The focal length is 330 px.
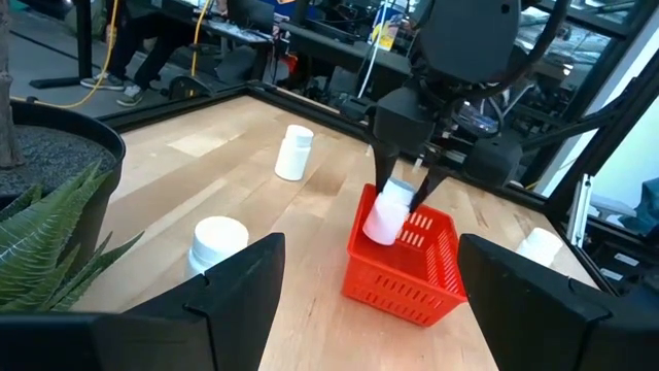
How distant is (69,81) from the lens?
2.304m

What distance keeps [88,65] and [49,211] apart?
2939mm

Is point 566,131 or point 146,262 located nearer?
point 146,262

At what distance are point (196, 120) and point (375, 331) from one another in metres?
0.446

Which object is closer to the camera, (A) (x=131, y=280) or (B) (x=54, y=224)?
(B) (x=54, y=224)

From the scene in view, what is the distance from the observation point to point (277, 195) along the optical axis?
0.439m

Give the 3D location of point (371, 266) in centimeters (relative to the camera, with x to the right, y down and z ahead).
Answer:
(3.4, 6.8, 29.3)

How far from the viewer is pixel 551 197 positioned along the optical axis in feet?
2.388

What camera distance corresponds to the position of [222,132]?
55.4 cm

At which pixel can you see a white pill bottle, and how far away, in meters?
(389, 215), 0.379 meters

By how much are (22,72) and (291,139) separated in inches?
109.36

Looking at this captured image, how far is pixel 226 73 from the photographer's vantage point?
2.391 m

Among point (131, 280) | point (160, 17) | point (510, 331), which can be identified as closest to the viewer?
point (510, 331)

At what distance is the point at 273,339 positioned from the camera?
0.257 metres

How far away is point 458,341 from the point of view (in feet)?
1.050

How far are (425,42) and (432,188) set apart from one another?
16.0cm

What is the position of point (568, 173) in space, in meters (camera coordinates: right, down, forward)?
(0.501, -0.032, 0.700)

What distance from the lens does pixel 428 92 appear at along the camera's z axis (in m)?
0.304
